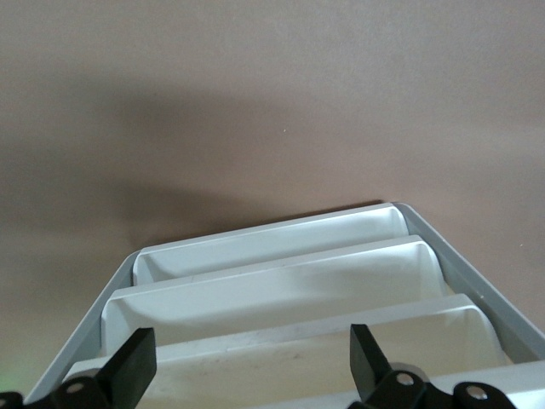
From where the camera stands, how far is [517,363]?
16.9 cm

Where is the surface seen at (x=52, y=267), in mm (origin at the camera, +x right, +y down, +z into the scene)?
(-232, 62, 341)

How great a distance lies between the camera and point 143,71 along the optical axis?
269 mm

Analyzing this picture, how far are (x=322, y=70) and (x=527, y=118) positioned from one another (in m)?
0.198

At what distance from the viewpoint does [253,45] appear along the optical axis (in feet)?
0.871

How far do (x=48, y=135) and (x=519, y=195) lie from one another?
45.4cm

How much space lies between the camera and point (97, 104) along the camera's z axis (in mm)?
277

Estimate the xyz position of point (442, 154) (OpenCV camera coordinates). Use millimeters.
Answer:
(159, -51, 312)

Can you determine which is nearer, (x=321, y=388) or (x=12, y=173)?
(x=321, y=388)

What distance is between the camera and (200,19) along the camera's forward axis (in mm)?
256

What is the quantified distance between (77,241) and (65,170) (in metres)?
0.075

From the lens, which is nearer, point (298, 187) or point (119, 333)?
point (119, 333)

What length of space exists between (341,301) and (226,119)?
0.592 ft

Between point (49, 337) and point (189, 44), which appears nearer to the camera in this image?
point (189, 44)

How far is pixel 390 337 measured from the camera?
0.190 metres

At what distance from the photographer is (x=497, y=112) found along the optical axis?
0.980ft

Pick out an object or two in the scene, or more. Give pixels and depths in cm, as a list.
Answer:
- stepped drawer fronts (281, 359): 19.8 cm

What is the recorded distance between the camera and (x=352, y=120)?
295 millimetres
